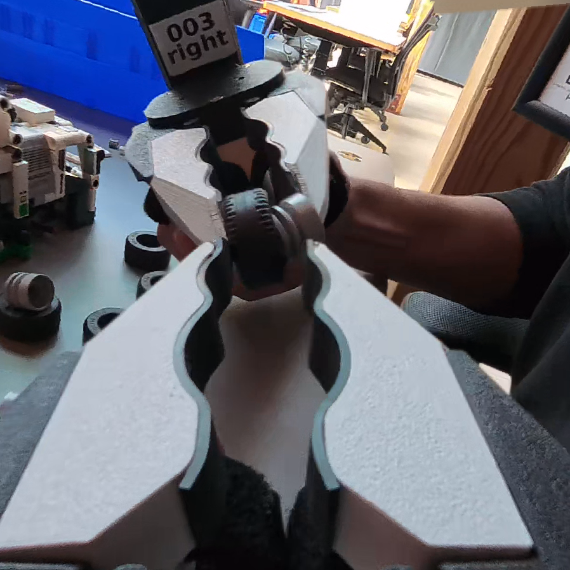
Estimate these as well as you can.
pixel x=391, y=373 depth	3.6 inches
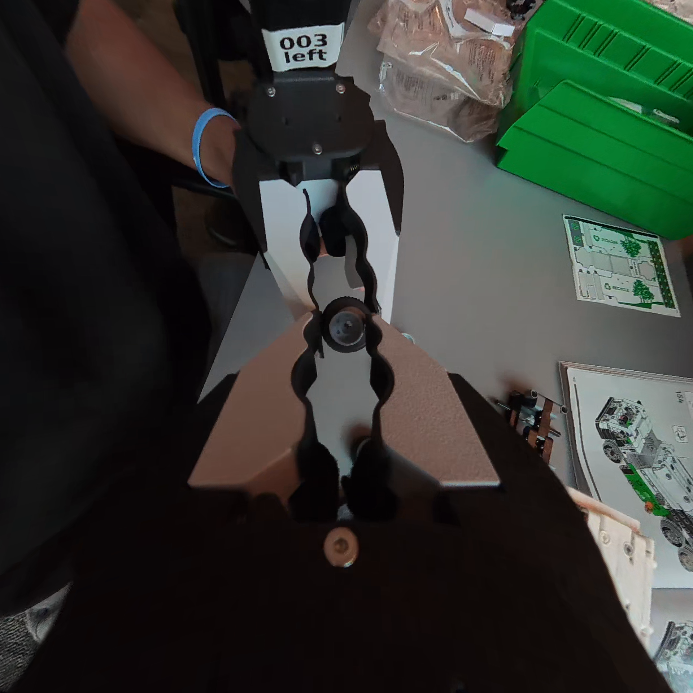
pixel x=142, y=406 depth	10.9 inches
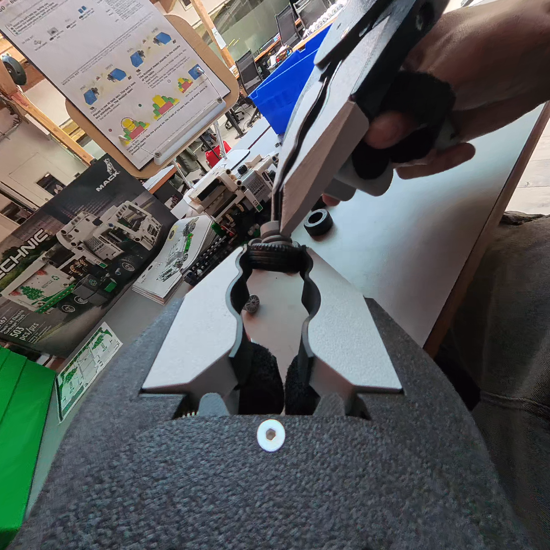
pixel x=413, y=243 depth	7.1 inches
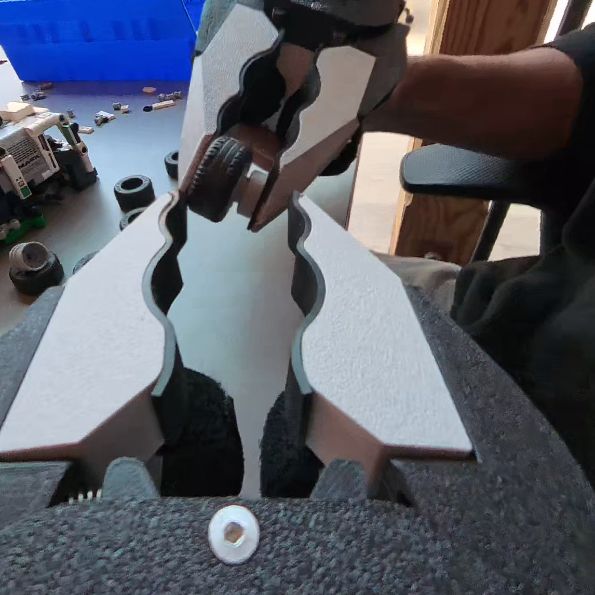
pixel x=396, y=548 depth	2.2 inches
